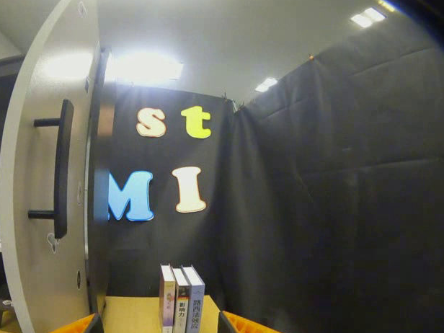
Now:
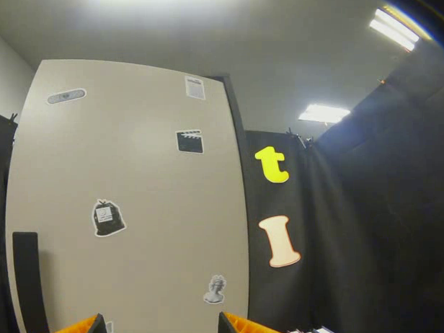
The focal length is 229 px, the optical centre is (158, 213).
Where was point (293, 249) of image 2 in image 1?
[200, 198]
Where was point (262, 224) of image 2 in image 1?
[174, 172]
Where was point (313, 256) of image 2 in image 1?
[220, 207]
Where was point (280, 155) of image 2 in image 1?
[206, 114]
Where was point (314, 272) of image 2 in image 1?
[219, 222]
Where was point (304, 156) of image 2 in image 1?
[231, 118]
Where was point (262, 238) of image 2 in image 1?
[172, 185]
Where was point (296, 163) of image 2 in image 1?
[221, 124]
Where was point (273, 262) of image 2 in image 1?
[179, 207]
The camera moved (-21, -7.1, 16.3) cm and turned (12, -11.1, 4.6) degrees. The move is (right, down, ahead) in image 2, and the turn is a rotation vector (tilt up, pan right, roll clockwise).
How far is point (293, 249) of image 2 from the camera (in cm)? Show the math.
Match in image 1: (200, 198)
Lens distortion: too large to triangulate
Depth: about 99.9 cm
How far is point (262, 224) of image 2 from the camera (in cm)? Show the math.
Match in image 1: (174, 172)
Lens distortion: too large to triangulate
Depth: about 107.5 cm
